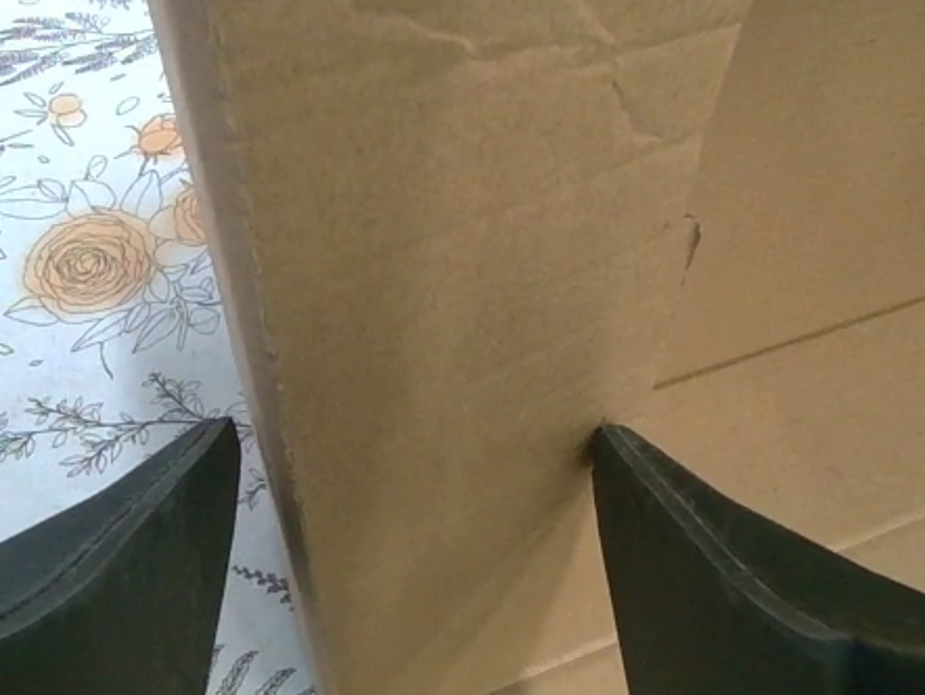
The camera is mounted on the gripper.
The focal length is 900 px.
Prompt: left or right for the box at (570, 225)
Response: right

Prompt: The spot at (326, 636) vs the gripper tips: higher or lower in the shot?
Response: lower

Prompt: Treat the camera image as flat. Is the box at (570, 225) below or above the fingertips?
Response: above

